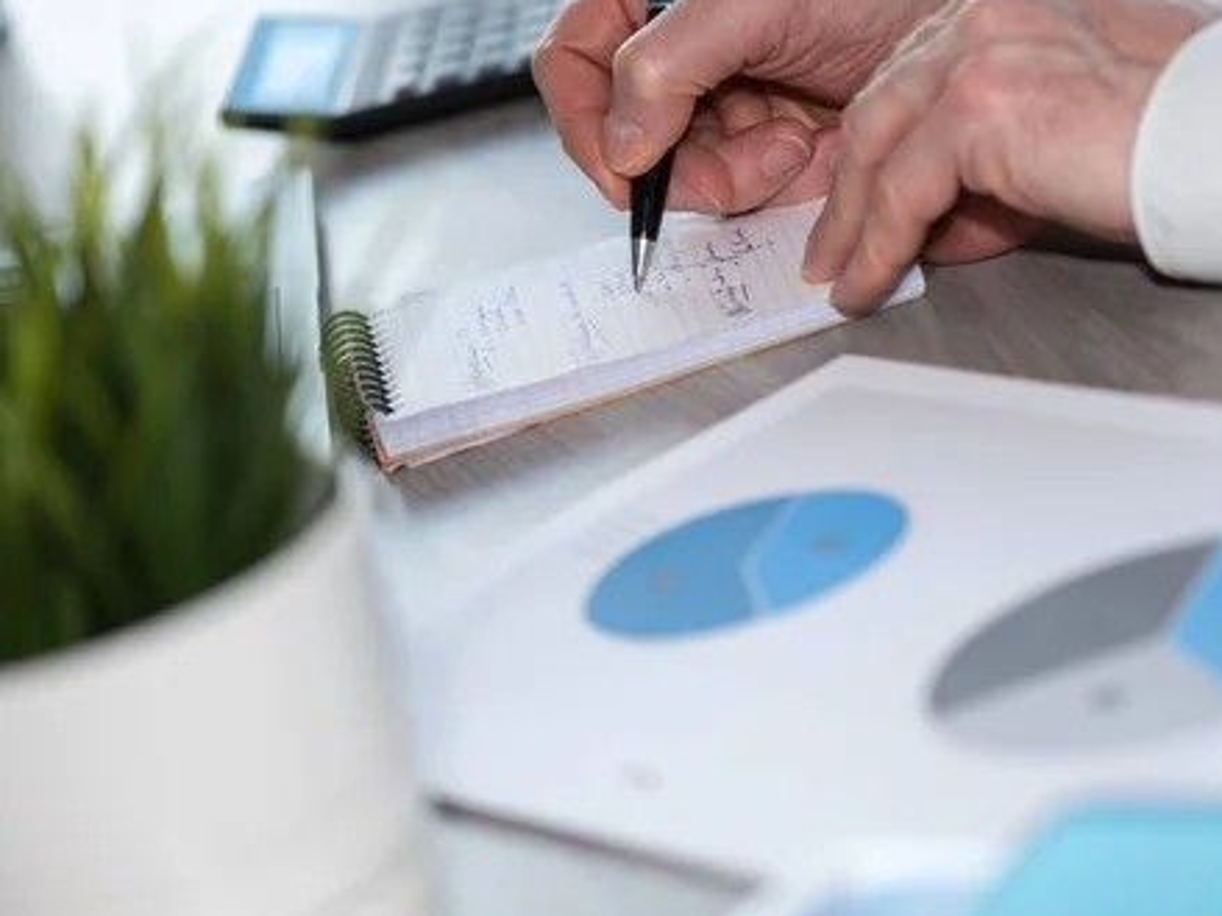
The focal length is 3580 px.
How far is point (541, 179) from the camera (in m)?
0.92
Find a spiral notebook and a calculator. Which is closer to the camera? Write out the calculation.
Spiral notebook: at (574, 332), depth ≈ 80.4 cm
Calculator: at (393, 62), depth ≈ 100.5 cm
Comparison: 80.4 < 100.5
Answer: spiral notebook
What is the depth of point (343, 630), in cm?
57.6
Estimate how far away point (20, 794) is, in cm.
55.7
